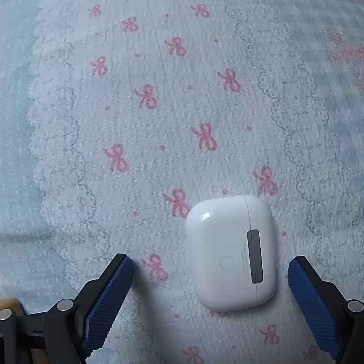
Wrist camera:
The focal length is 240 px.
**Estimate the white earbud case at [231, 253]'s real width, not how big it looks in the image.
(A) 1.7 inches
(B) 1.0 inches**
A

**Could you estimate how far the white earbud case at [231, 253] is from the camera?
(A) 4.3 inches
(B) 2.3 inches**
A

